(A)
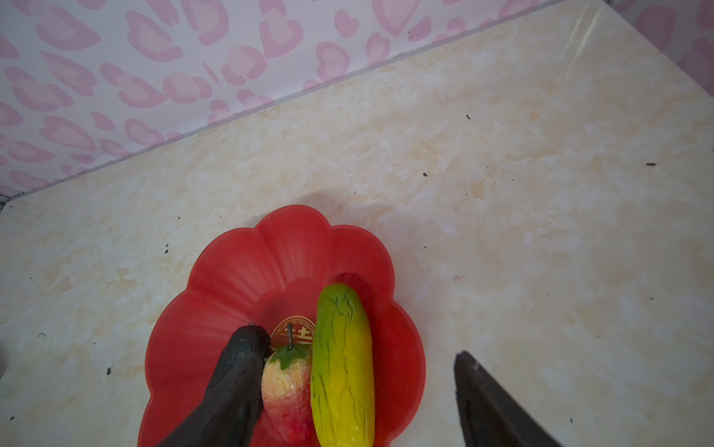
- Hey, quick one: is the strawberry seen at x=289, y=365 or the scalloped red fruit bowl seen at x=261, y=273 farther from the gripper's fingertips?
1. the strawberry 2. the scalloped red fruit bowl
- 2
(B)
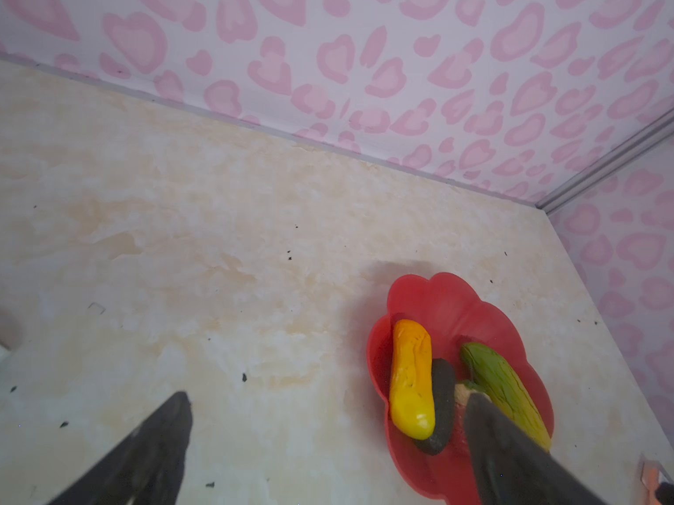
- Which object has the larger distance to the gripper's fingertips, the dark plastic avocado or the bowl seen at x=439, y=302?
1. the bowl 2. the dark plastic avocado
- 1
